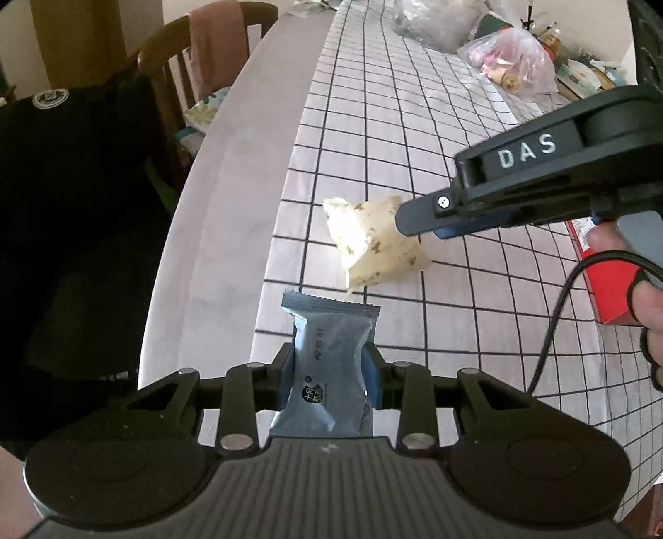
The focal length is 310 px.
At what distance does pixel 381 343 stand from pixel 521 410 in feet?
0.482

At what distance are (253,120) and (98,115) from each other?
33.3 cm

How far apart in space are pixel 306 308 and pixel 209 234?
12.3cm

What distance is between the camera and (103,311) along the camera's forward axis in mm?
338

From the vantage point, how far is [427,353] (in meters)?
0.209

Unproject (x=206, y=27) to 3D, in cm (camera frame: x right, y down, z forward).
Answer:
(-27.1, -55.5, 48.6)

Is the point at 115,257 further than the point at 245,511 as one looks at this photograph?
Yes

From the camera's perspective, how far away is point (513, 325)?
231 millimetres

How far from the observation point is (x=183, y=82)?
0.554m

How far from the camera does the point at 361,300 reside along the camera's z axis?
222mm

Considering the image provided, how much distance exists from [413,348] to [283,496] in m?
0.179

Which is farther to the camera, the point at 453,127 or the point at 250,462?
the point at 453,127

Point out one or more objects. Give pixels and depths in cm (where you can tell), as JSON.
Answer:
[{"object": "wooden chair", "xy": [178, 70], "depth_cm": 51.4}, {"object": "blue-grey snack packet", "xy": [331, 356], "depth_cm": 14.4}, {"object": "red box", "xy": [601, 286]}, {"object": "cream speckled snack packet", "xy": [369, 240], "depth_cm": 18.8}, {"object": "black garment", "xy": [62, 207]}]

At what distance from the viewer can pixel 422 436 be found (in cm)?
6.1

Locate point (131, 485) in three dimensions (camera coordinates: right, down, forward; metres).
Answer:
(-0.037, 0.039, 0.039)

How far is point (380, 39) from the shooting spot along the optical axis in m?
0.510

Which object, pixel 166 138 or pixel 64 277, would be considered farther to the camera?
pixel 166 138

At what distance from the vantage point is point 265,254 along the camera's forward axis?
22.9cm
